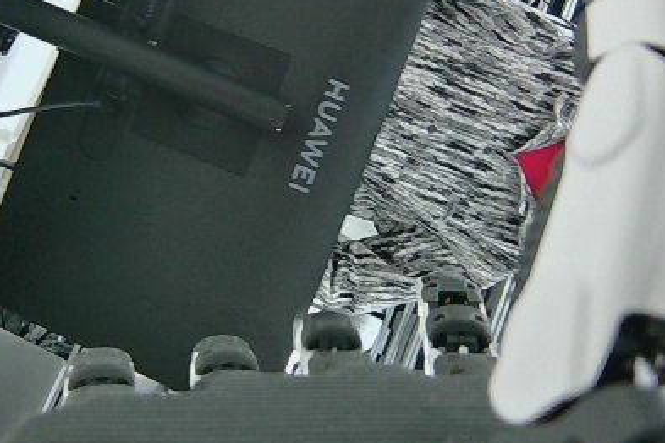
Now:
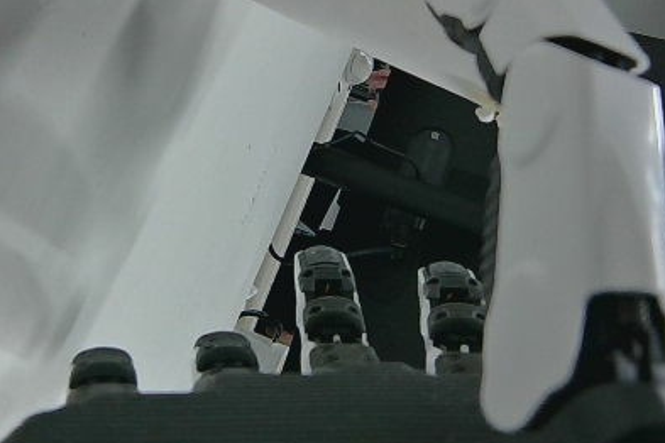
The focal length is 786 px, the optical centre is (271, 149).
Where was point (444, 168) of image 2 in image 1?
[167, 14]
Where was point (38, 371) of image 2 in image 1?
out of view
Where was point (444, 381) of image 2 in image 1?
on the gripper
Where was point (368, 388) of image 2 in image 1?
on the gripper
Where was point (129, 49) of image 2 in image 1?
out of view
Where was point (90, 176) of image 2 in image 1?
out of view
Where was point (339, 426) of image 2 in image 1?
on the gripper
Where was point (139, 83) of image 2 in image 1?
out of view
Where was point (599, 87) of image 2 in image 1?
moved
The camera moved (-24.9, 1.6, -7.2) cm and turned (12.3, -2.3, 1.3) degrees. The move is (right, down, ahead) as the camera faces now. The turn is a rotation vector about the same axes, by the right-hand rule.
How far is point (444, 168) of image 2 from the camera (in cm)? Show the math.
Match in image 1: (167, 14)
Lens distortion: small
Corrected for the turn = (167, 14) rotated by (-12.3, 2.3, -1.3) degrees = (199, 186)
Parallax in x = 199 − 444 = -245 px
Pixels from centre = 199 − 271 = -72 px
Depth = (focal length × move right − pixels from centre × move ahead) ÷ parallax = (786 × (-24.9) − (-72) × (-7.2)) ÷ (-245) = (-19571.4 − 518.4) ÷ (-245) = -20089.8 ÷ (-245) = 82.0 cm
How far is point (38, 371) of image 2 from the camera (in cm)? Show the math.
Match in image 1: out of view, so can't triangulate
Depth by eye ≈ 25.8 cm
